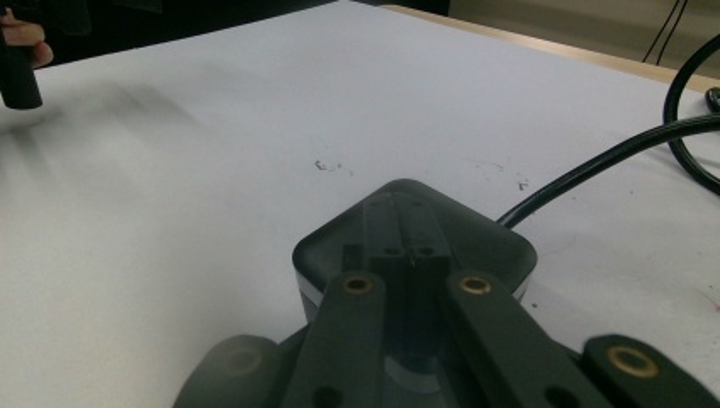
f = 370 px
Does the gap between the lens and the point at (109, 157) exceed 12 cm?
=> yes
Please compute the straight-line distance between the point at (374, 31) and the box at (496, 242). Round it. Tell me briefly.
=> Around 42 cm, point to point.
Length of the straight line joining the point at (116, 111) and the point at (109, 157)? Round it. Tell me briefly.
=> About 8 cm, straight-line.
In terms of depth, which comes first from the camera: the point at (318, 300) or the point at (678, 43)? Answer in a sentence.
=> The point at (318, 300) is the nearer one.
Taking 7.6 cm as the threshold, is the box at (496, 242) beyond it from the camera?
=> yes
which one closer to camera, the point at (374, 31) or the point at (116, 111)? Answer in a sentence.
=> That's the point at (116, 111).
